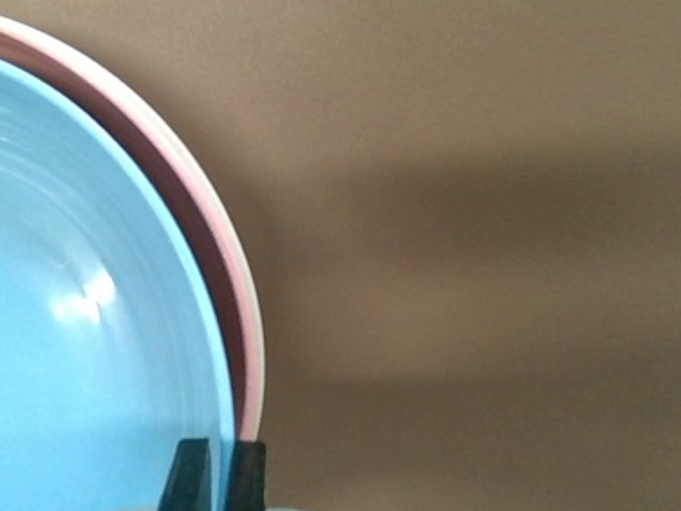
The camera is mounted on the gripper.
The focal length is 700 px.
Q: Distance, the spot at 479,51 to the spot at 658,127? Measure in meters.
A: Best guess: 0.054 m.
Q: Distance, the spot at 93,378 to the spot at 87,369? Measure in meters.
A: Best guess: 0.003 m.
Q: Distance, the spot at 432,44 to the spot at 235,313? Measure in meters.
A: Best guess: 0.093 m.
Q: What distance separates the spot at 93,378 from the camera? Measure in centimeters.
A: It's 18.0 cm away.
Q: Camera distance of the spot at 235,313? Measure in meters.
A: Its depth is about 0.181 m.
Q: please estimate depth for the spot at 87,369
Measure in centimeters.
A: The spot at 87,369 sits about 18.0 cm away.
